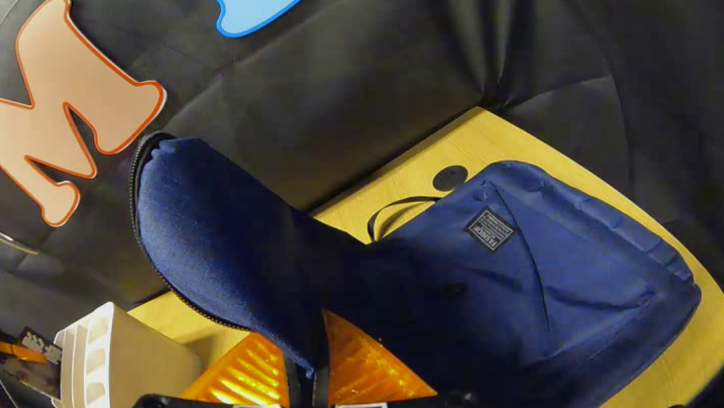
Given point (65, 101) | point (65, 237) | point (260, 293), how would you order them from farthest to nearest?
point (65, 237), point (65, 101), point (260, 293)

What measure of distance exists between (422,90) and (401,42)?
0.091m

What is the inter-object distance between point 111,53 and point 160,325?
0.581m

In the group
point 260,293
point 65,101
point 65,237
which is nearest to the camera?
point 260,293

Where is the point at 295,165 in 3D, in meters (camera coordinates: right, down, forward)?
(-0.099, -0.066, 0.474)

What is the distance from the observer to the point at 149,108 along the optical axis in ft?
1.166

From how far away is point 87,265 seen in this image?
480 mm

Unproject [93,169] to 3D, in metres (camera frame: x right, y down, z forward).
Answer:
(-0.409, -0.053, 0.369)

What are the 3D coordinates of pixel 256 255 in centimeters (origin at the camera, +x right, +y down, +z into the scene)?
(-3.9, 2.3, 11.7)

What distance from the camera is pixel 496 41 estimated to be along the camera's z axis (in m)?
0.440

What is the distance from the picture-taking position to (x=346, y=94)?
1.409 ft

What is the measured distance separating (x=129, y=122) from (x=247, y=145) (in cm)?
18.2

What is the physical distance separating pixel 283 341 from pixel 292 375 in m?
0.014

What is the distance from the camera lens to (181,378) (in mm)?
357

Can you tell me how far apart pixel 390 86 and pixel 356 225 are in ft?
0.781

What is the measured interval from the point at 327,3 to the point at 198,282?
412mm

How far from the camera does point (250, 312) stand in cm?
9.9

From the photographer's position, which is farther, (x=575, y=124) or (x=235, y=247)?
(x=575, y=124)

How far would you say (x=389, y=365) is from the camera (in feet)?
0.319

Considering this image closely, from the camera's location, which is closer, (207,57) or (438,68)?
(207,57)

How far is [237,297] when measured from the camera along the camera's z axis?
0.326 ft

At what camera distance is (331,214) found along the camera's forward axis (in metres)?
0.529
